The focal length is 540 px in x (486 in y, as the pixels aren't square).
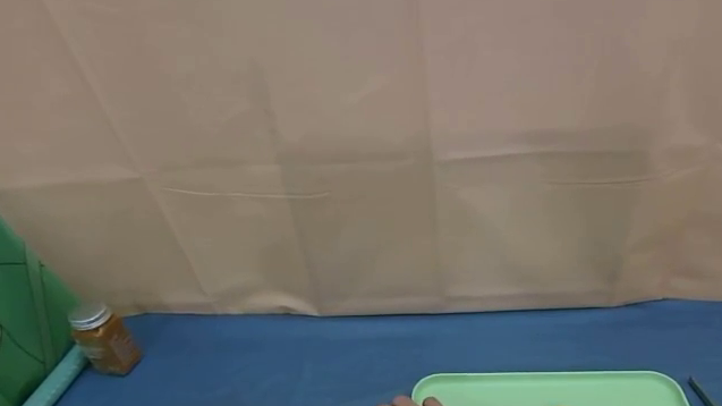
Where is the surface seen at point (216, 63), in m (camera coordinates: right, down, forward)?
(-0.134, -0.146, 0.556)

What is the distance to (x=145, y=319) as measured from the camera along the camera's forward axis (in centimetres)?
81.6

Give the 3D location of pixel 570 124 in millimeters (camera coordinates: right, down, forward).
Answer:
(216, -90, 540)

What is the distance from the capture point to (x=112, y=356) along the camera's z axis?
71.0cm

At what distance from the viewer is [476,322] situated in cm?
72.6

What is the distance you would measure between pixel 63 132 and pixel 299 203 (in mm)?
255

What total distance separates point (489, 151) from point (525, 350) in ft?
0.96

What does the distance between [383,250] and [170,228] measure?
0.27 m

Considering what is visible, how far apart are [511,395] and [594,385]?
0.10 meters

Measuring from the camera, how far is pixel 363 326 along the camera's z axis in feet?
2.45

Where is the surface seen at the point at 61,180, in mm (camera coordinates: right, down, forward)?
(-339, -26, 680)

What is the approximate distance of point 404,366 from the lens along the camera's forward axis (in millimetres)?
657

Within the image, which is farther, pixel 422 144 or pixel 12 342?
pixel 12 342

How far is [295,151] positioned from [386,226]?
0.14 meters

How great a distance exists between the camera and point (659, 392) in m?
0.56

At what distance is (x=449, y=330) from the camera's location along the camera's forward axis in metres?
0.72

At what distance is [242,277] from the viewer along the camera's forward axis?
744 millimetres

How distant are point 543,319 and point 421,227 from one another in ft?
0.81

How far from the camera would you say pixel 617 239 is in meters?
0.63
